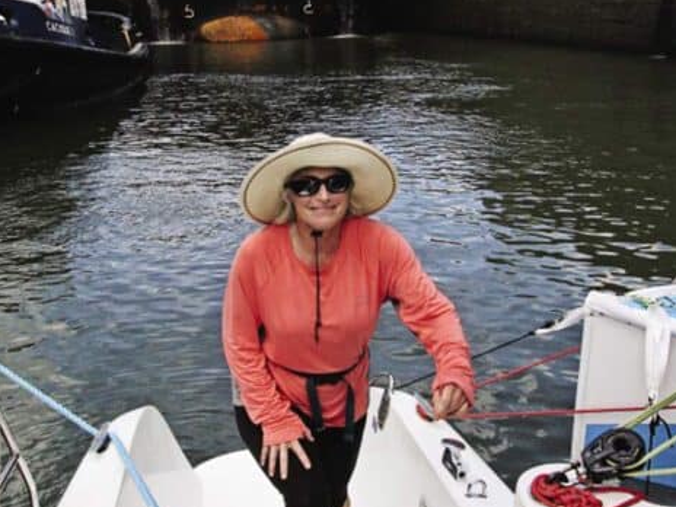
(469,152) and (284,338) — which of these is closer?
(284,338)

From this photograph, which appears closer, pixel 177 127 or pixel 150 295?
pixel 150 295

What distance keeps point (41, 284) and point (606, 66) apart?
15546 mm

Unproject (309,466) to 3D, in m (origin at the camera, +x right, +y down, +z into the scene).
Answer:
(-0.08, 0.59, 2.20)

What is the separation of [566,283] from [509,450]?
7.81ft

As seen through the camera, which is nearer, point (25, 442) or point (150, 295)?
point (25, 442)

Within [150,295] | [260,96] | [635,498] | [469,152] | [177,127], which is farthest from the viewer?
[260,96]

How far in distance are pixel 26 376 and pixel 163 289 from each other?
160 centimetres

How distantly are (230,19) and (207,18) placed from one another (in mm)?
906

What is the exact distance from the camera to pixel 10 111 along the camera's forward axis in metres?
13.3

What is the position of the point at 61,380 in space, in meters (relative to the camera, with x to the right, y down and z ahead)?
(-1.81, 0.83, 5.18)

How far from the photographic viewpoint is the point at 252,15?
30.0 metres

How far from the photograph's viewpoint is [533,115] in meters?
13.5

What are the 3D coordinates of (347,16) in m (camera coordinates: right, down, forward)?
(0.36, -9.33, 30.81)

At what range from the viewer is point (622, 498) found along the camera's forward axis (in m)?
2.01

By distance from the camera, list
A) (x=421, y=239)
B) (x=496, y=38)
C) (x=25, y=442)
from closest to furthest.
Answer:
(x=25, y=442)
(x=421, y=239)
(x=496, y=38)

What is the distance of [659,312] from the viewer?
3342mm

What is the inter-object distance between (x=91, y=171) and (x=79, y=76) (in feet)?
16.7

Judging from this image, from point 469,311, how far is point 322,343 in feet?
13.2

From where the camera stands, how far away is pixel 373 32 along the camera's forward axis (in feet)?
108

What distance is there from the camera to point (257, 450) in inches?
89.2

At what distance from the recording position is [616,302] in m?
3.51

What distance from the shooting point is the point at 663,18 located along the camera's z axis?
19.0 metres
